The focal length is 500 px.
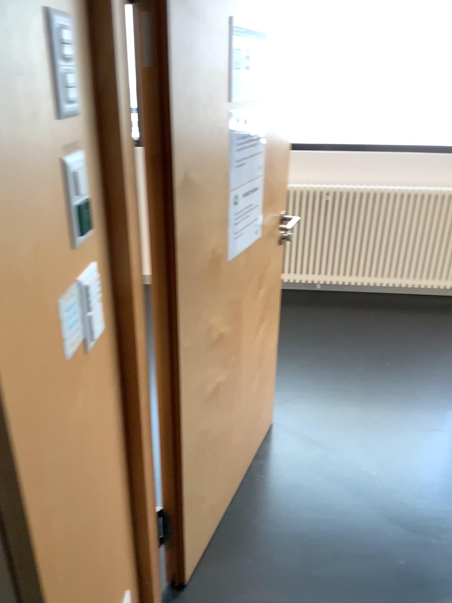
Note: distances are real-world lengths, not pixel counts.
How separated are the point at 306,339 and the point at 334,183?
1.15 meters

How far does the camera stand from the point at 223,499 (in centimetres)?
193

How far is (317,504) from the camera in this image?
1988 mm

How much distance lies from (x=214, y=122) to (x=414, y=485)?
1.68m

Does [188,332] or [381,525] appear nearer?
[188,332]

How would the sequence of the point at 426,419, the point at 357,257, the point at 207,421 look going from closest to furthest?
the point at 207,421
the point at 426,419
the point at 357,257

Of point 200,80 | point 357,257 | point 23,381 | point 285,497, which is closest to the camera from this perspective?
point 23,381

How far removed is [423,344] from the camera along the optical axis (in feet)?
10.5

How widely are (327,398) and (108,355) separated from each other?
181 cm

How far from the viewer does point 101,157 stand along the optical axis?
95 cm

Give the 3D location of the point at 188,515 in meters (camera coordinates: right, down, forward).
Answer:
(-0.12, 0.71, 1.62)

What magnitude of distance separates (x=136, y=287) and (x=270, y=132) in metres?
0.85

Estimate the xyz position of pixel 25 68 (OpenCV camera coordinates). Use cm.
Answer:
(-26, -30, 65)

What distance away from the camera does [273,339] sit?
2178 millimetres

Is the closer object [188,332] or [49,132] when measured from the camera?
[49,132]

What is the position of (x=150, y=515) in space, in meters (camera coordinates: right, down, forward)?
(-0.21, 0.61, 1.39)

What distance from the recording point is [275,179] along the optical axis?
1.81 metres

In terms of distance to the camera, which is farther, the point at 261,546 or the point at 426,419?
the point at 426,419

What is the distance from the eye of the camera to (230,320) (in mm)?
1660

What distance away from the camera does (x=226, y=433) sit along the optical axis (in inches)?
71.7

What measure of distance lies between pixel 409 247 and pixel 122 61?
3.11 meters

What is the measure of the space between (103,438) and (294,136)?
137 cm

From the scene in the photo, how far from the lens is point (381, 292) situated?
3812mm
